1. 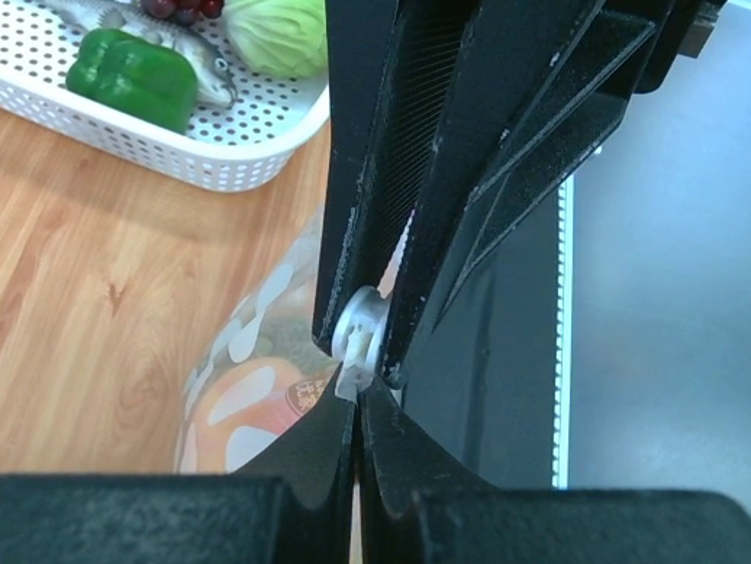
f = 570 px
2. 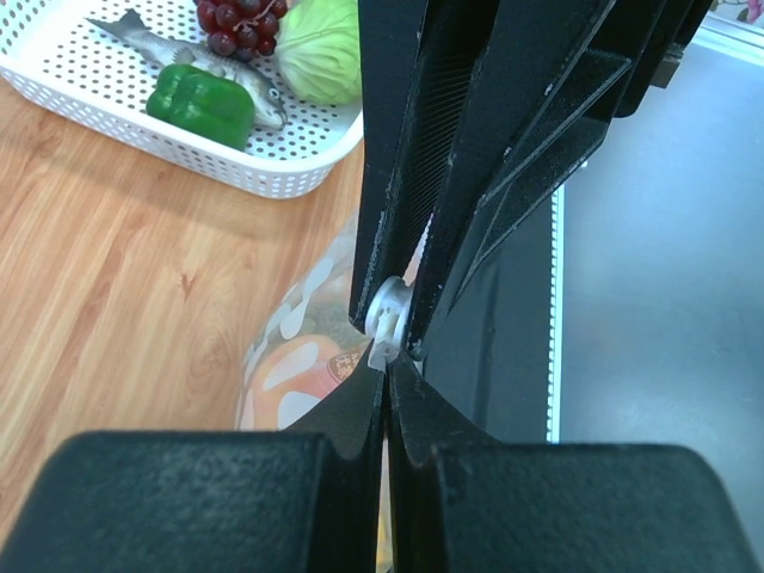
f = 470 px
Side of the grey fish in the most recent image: left.
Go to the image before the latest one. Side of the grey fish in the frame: left.
